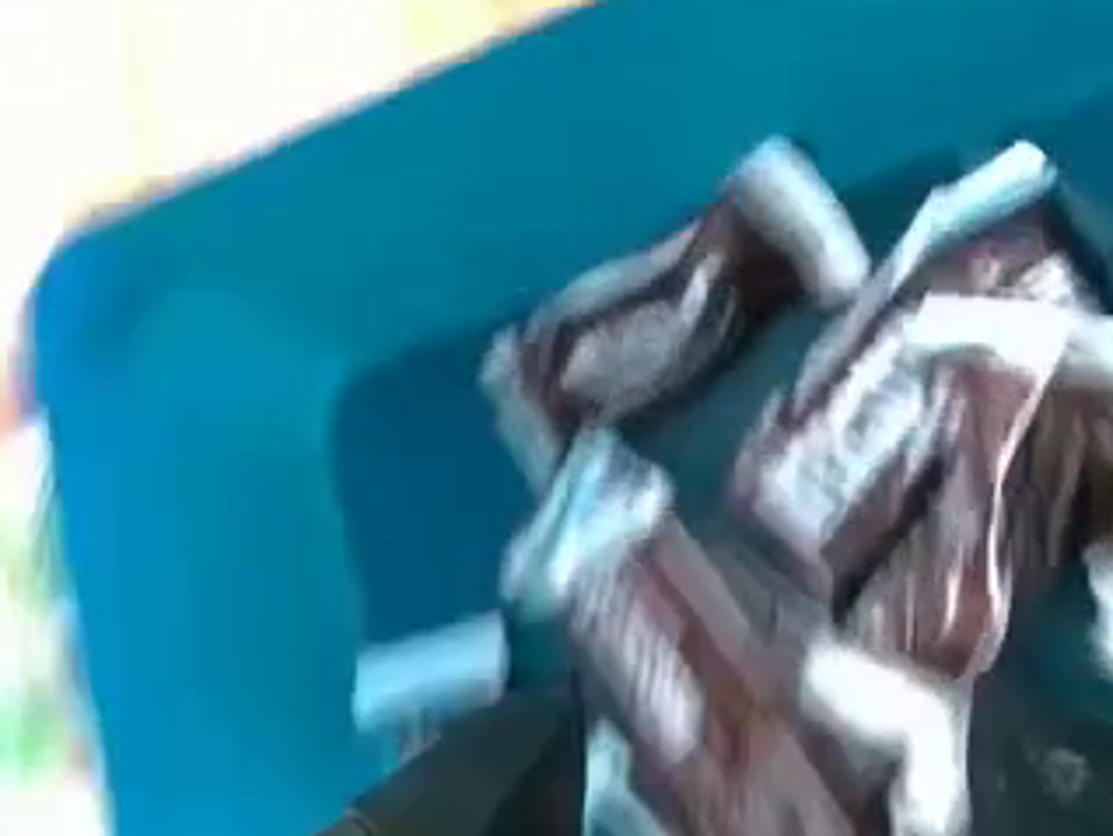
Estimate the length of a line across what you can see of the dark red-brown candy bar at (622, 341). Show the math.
Physical size ≈ 7.6 cm
Edges: (501, 423), (836, 200)
Size in the image = √((836 - 501)² + (423 - 200)²) = 402 px
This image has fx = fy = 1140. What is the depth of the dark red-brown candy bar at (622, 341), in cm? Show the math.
Depth = focal length · physical size / size in the image = 1140 · 7.6 / 402 = 21.6 cm
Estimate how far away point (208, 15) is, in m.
0.260
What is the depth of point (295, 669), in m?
0.217
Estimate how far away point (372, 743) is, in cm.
22.7
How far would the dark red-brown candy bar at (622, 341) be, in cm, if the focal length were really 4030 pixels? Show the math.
Depth = focal length · physical size / size in the image = 4030 · 7.6 / 402 = 76.2 cm
